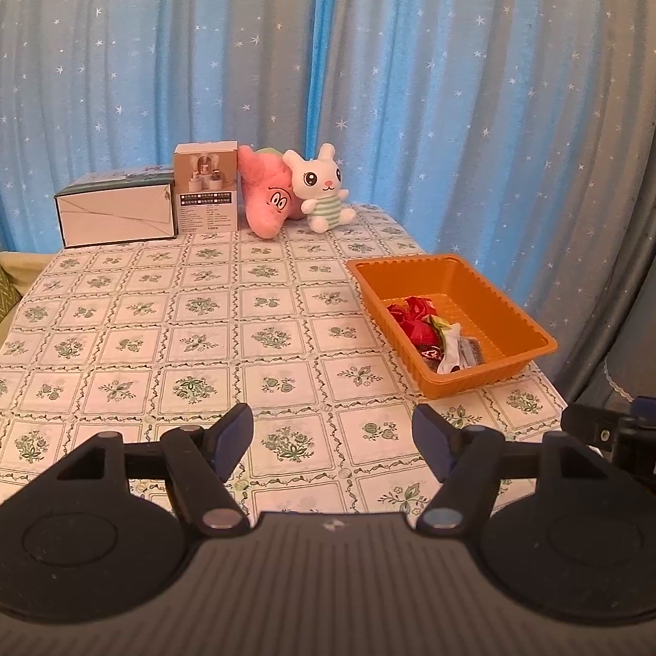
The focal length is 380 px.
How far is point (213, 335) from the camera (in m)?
0.508
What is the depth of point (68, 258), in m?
0.643
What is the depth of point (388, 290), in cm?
61.0
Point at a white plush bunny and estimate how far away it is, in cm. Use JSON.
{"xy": [316, 178], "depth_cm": 74.9}
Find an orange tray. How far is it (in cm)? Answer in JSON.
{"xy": [461, 294], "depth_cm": 60.9}
